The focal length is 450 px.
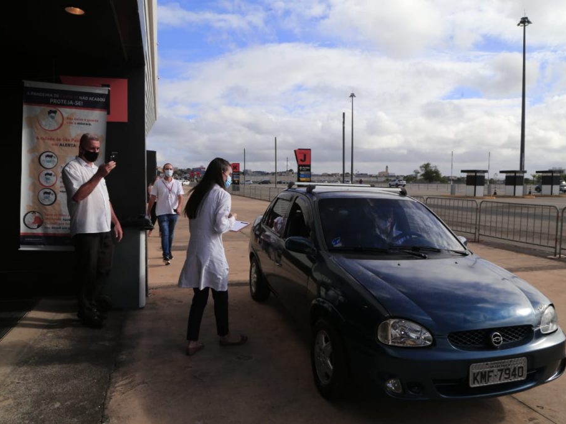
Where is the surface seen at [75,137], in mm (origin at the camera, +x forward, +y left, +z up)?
(5126, 2419, 865)

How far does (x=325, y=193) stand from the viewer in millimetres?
4579

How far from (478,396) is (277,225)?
2.80 meters

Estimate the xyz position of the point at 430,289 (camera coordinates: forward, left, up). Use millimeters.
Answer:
(3155, -1033, -544)

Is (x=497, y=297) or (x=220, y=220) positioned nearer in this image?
(x=497, y=297)

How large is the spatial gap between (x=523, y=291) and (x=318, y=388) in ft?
5.59

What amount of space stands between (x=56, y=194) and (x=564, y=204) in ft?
98.8

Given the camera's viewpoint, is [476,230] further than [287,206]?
Yes

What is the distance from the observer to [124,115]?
5285mm

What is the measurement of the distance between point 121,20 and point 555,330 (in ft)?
14.9

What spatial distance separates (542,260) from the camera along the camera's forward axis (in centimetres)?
892

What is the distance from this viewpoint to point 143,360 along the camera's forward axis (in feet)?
12.9

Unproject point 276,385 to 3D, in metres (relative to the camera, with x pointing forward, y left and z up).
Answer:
(3.57, 0.06, -1.40)

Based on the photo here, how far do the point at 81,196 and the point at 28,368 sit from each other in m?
1.57

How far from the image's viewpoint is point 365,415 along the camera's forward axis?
317 cm

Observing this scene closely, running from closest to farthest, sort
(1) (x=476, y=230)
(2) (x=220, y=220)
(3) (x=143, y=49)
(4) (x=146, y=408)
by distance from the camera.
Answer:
(4) (x=146, y=408)
(2) (x=220, y=220)
(3) (x=143, y=49)
(1) (x=476, y=230)

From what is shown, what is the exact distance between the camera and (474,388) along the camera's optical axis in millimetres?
2841

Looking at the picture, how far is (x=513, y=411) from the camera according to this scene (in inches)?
130

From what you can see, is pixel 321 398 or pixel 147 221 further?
pixel 147 221

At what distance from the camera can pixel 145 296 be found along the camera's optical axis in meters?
5.58

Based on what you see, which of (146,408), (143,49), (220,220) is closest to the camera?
(146,408)

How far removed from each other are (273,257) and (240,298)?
1.43m

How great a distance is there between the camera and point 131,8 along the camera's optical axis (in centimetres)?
400
